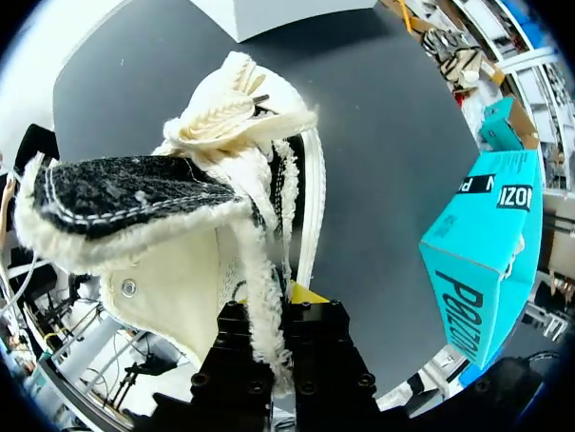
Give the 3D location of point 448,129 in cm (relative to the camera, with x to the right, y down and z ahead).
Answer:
(28.7, -15.1, 24.7)

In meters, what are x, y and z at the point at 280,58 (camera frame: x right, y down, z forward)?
(-0.008, -0.206, 0.204)

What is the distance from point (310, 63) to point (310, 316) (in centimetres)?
27.9

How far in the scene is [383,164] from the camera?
239 mm

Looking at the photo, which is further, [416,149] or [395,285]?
[395,285]

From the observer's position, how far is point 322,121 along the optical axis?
223 millimetres

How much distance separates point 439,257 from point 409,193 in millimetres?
104

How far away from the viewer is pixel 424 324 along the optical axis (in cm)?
29.4

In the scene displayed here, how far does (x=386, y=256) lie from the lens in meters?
0.26

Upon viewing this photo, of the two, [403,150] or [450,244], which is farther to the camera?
[403,150]

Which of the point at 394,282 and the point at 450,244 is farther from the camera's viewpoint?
the point at 394,282

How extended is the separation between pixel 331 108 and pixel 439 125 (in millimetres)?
208

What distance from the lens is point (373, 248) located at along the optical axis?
252 mm

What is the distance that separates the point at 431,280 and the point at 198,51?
0.51 meters

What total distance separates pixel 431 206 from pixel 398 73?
0.725ft

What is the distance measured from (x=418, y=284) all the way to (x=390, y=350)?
149 millimetres

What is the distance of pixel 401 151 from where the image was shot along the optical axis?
24.0 cm

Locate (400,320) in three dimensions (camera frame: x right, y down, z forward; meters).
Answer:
(0.200, 0.185, 0.280)

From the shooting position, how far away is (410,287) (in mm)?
271

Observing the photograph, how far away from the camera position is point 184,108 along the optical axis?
0.653ft

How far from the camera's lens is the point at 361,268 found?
253 millimetres
